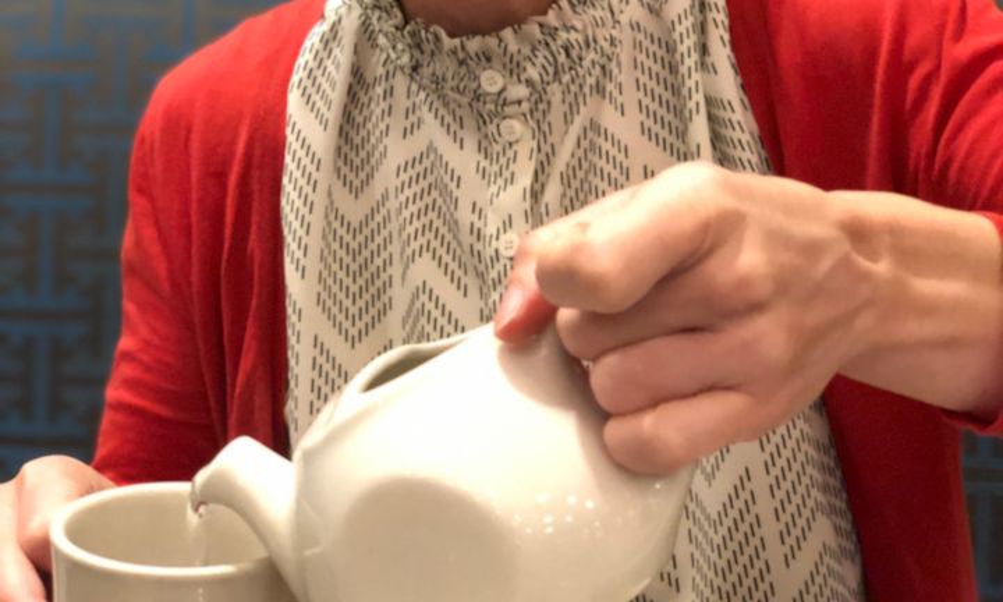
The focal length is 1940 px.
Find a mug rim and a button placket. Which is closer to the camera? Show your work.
Mug rim: pixel (135, 567), depth ≈ 67.2 cm
Button placket: pixel (521, 165), depth ≈ 98.2 cm
Comparison: 67.2 < 98.2
Closer to the camera: mug rim
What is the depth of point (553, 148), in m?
0.994
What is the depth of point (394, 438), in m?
0.634
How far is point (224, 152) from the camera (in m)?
1.111
